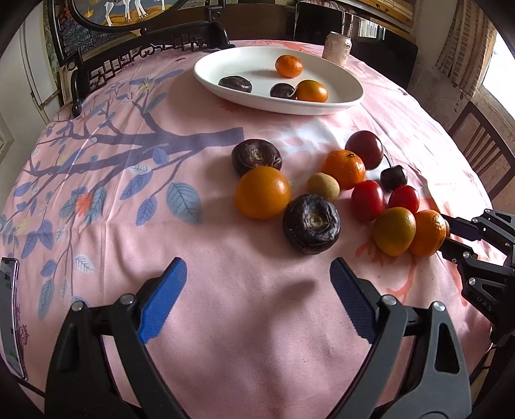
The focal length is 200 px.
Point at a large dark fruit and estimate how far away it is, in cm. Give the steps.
Pixel: (310, 219)
Edges: (286, 208), (337, 239)
Size in pixels = √((337 - 286)² + (239 - 208)²) = 60 px
True size ≈ 3.9 cm
Distance from the camera = focal length × true size / size in pixels = 200 × 3.9 / 60 = 13.0 cm
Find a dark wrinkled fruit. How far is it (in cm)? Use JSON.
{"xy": [233, 82], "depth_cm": 19.8}
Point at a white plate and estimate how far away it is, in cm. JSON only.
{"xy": [253, 63], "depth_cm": 29.7}
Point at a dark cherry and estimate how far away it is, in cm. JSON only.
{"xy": [394, 176], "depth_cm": 15.3}
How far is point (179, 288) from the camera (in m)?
0.100
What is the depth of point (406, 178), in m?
0.152
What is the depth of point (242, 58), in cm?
29.4
